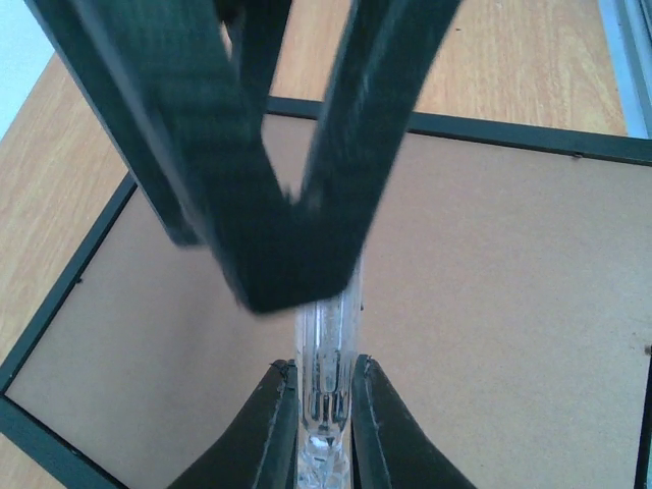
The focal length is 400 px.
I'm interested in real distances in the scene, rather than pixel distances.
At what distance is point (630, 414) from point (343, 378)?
0.653 ft

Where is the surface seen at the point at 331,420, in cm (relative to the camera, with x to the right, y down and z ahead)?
(0.2, 3.8, 8.4)

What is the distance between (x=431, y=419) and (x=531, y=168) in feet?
0.589

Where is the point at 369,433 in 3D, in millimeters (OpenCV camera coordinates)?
(7, 29, 61)

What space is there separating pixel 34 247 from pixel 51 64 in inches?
13.24

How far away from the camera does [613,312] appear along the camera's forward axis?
0.221 meters

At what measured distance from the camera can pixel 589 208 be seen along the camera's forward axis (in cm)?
25.1

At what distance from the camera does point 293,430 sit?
0.063 meters

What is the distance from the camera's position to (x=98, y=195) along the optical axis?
0.423 meters

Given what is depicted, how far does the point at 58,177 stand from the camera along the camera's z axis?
45.8cm

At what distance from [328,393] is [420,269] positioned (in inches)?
7.58

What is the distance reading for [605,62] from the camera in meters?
0.314

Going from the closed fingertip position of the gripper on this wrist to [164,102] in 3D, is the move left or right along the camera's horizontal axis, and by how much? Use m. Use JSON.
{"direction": "left", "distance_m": 0.017}

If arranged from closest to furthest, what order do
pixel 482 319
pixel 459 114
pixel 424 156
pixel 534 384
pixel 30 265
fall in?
pixel 534 384 < pixel 482 319 < pixel 424 156 < pixel 459 114 < pixel 30 265

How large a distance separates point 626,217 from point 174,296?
12.56 inches

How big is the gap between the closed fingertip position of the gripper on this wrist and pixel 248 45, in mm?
88

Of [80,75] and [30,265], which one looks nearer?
[80,75]

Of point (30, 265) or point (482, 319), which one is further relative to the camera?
point (30, 265)

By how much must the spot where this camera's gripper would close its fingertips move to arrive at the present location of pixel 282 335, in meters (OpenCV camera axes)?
(-0.028, 0.031, 0.178)

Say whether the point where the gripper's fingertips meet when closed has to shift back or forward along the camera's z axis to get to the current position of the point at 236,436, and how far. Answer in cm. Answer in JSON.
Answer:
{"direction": "back", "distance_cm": 3.5}

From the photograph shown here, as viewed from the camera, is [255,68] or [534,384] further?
[534,384]

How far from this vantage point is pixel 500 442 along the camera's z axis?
0.209 meters

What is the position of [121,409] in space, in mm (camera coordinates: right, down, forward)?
(-146, 122, 287)

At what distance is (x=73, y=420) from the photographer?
29.7 cm

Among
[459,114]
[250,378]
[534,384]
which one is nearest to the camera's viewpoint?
[534,384]

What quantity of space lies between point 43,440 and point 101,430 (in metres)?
0.047

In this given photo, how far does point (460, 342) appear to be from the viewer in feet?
0.777
